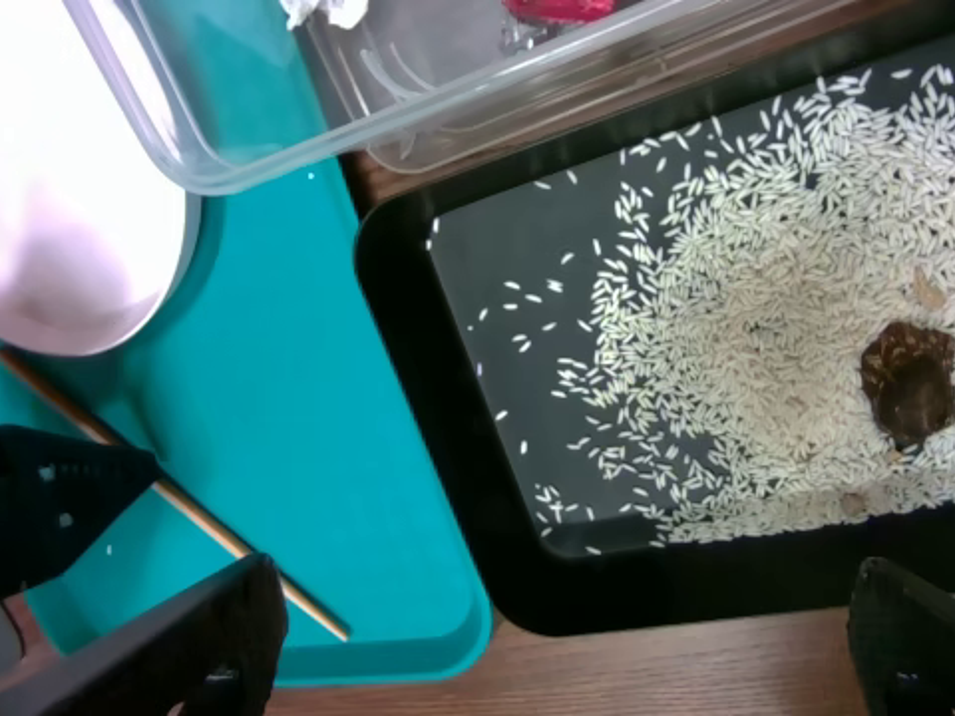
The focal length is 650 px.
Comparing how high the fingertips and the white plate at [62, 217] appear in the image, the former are lower.
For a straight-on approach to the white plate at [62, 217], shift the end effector 23.9 cm left and 0.5 cm up.
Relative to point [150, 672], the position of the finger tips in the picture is higher.
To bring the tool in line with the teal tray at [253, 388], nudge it left.
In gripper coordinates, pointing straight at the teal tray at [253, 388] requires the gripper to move down.
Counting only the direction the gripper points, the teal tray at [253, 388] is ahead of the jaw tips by 20.6 cm.
